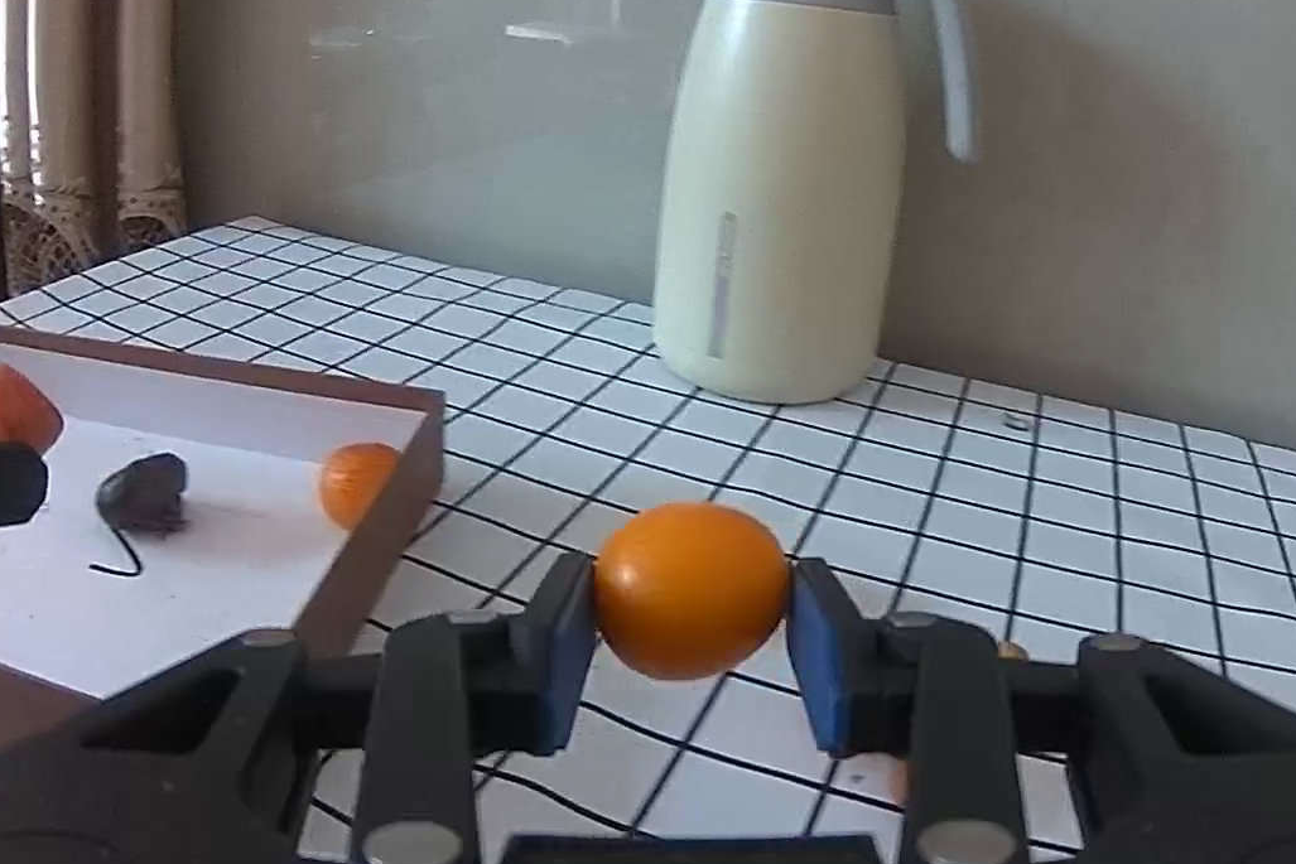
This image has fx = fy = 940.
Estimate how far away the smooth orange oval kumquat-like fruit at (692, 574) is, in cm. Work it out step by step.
True span ≈ 2.7 cm
Opposite edges: (692, 502), (692, 677)
Apparent span = 677 - 502 = 175 px
Distance from the camera = focal length · true span / apparent span = 940 · 2.7 / 175 = 14.5 cm
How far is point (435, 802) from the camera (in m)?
0.062
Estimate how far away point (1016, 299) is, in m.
0.584
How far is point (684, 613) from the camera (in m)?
0.133
